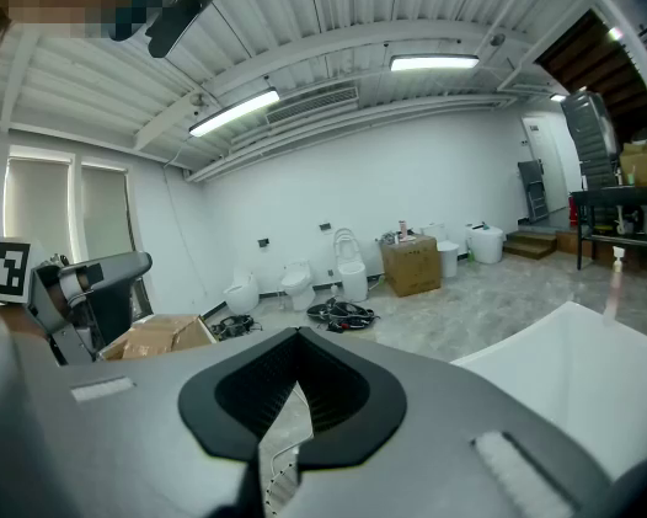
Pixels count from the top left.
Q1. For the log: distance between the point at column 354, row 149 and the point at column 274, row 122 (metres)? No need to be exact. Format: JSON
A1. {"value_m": 1.3}

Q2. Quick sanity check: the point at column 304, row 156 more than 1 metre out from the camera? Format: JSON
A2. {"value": true}

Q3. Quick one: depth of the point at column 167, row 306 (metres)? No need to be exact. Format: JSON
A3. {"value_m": 2.1}

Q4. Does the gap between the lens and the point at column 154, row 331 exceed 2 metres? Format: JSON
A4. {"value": false}

